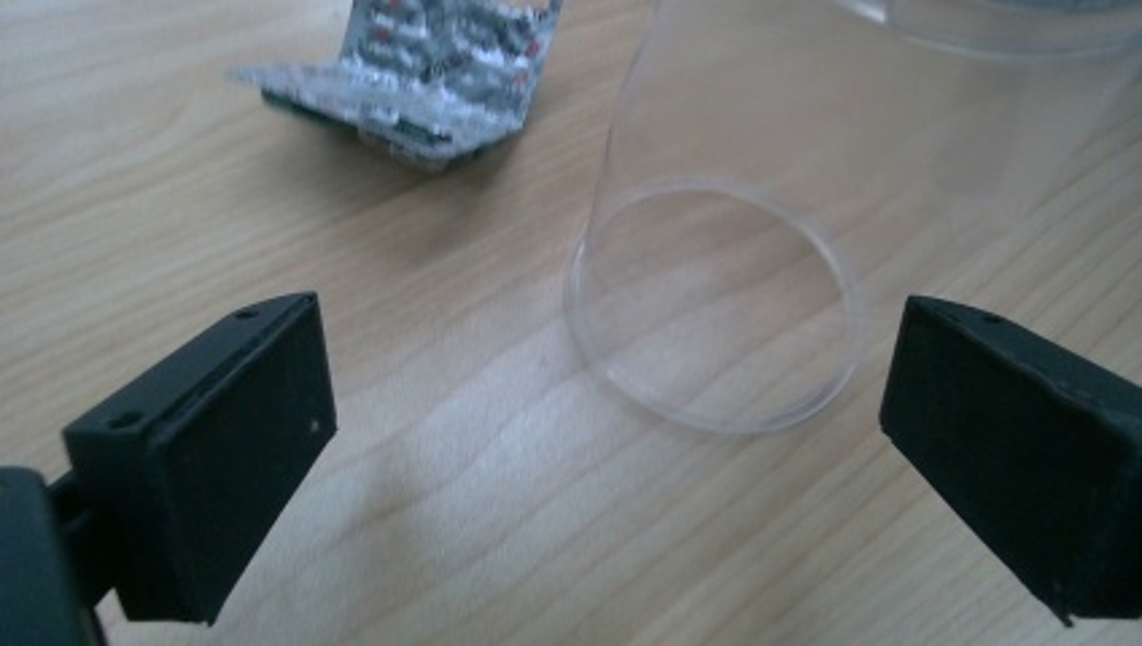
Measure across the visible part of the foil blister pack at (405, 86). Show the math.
Real span: about 6.6 cm
Edge pixels: (259, 86), (534, 86)
Span in pixels = 534 - 259 = 275 px
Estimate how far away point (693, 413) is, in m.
0.129
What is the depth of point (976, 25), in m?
0.195
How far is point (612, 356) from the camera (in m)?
0.134
